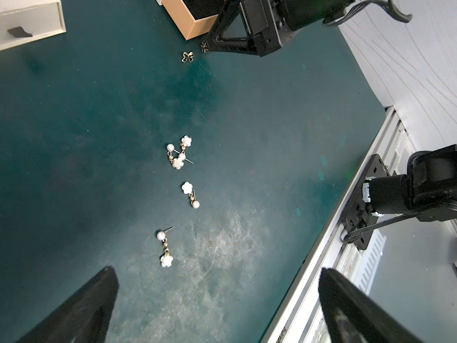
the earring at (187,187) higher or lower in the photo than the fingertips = Higher.
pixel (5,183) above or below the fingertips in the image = Above.
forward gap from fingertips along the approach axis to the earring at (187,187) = 13.2 centimetres.
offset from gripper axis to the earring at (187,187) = 3.6 centimetres left, 3.7 centimetres down.
